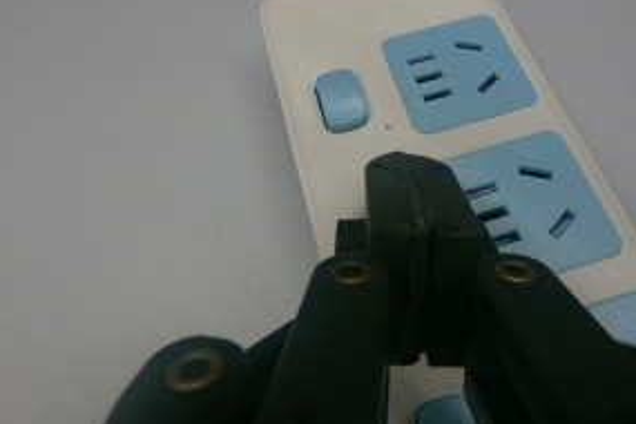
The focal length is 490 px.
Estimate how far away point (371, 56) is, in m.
0.136
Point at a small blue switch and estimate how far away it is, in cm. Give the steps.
Pixel: (340, 97)
Endpoints: (320, 107), (362, 93)
Size in the image = sqrt((362 - 320)^2 + (107 - 93)^2) = 44 px
True size: about 1.2 cm
Depth = focal length * true size / size in the image = 490 * 1.2 / 44 = 13.4 cm
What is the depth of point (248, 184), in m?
0.153
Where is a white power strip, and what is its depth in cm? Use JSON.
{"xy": [409, 74], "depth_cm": 13.2}
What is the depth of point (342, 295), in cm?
6.5
